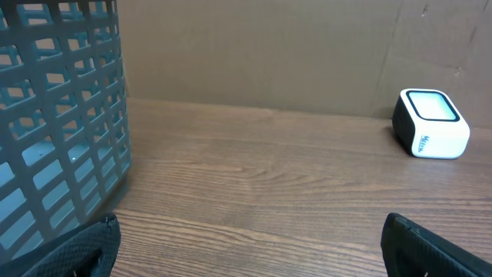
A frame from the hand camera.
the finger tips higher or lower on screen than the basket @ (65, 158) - lower
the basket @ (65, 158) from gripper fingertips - 0.20 m
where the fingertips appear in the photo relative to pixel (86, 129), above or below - below
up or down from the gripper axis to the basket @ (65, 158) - down
